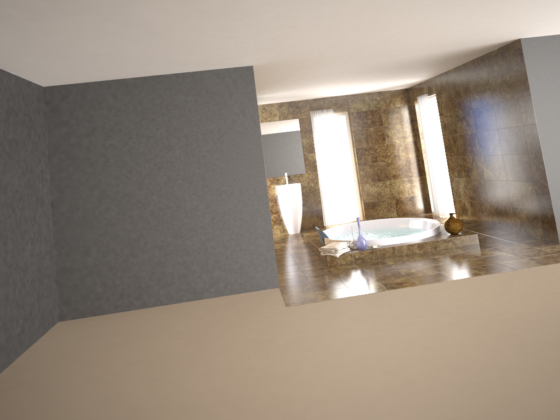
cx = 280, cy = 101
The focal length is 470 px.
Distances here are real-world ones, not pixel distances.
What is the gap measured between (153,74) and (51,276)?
92.4 inches

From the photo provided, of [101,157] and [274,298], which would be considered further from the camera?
[101,157]

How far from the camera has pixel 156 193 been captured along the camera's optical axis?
5195 mm

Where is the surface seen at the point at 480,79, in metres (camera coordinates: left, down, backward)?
(-2.92, -0.32, -6.88)

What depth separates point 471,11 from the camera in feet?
14.1

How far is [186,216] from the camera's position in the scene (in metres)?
5.19

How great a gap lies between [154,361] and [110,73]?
2.80 meters

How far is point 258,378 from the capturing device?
3.06m

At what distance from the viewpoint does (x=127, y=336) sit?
166 inches

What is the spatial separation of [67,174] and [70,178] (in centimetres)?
6

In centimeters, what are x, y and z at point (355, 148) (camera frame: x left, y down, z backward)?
(-149, 94, -938)

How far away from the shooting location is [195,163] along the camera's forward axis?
17.3ft

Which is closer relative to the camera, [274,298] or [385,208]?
[274,298]

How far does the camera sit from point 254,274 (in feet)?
17.0

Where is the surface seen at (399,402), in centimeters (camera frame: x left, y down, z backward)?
(-65, 164, -257)

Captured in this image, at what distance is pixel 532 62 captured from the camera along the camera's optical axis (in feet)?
19.2

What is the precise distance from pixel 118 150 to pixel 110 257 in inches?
45.0

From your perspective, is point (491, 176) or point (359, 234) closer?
point (359, 234)

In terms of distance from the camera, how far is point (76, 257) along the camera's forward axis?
503cm

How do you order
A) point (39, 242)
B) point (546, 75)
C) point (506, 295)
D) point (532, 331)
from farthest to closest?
point (546, 75) → point (39, 242) → point (506, 295) → point (532, 331)

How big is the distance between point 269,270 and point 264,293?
253mm

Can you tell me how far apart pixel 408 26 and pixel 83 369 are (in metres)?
4.00

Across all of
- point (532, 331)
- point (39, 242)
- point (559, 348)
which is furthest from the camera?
point (39, 242)
